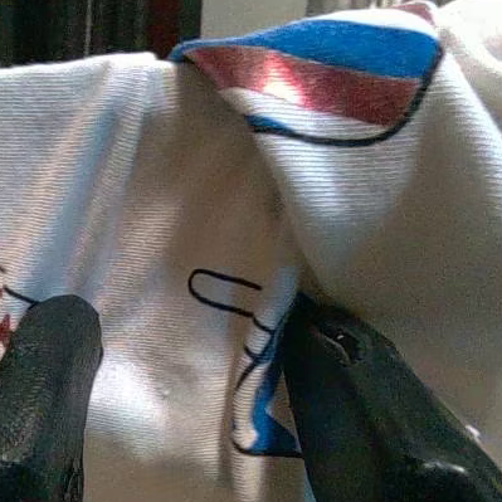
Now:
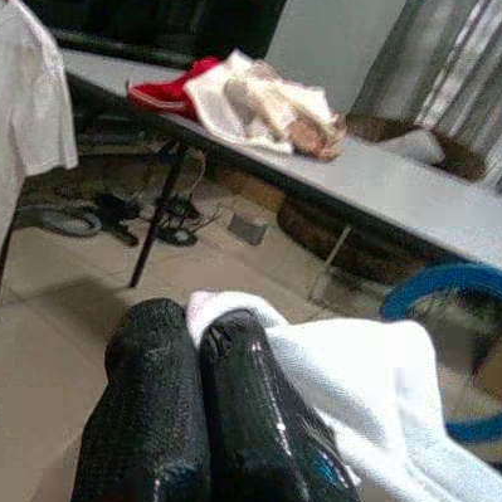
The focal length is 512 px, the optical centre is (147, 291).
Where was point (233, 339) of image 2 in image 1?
on the gripper
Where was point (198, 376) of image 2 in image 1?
on the gripper
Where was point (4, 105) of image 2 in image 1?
out of view
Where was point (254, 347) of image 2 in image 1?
on the gripper
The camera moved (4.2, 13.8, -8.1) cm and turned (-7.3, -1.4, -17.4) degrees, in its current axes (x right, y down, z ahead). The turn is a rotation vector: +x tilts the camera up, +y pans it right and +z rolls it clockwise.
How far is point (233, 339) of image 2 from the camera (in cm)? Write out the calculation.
Same point in image 1: it moves with the camera, so can't triangulate
Depth by eye ≈ 7.9 cm
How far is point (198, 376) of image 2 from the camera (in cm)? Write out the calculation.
Same point in image 1: it moves with the camera, so can't triangulate
Depth by eye ≈ 7.4 cm
